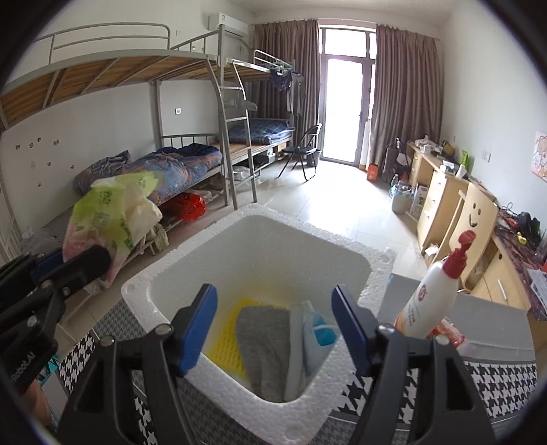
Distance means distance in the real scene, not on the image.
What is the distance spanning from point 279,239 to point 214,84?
165.0 cm

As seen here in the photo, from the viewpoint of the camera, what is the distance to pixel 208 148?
1690 mm

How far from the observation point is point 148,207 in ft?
0.378

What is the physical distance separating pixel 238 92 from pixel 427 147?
213.8 cm

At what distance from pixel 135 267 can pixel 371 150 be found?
11.410 ft

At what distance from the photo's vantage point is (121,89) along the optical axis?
1.314m

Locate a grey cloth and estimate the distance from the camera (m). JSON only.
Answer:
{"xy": [264, 342], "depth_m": 0.205}

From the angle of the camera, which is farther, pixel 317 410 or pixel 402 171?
pixel 402 171

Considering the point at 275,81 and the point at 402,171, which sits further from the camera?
the point at 402,171

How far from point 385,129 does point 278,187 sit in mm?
2021

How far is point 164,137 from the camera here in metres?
2.037

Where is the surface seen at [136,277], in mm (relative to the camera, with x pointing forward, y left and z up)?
(146, 116, -38)

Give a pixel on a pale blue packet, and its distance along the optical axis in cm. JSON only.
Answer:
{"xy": [316, 338], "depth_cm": 16.2}

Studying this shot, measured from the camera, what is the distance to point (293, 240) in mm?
213

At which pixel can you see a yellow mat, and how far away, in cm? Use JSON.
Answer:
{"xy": [229, 339], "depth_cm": 22.9}

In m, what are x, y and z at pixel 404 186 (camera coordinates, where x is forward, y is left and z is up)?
(2.081, -1.532, 0.548)

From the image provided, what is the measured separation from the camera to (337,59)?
8.219 ft

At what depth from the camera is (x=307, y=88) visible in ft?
9.304

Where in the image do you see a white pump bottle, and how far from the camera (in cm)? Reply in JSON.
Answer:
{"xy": [430, 294], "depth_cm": 18.3}

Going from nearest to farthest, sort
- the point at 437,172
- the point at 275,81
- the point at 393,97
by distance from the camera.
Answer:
the point at 437,172 → the point at 275,81 → the point at 393,97

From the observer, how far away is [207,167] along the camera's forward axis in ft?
5.290

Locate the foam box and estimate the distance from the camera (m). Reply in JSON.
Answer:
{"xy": [342, 240], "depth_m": 0.191}
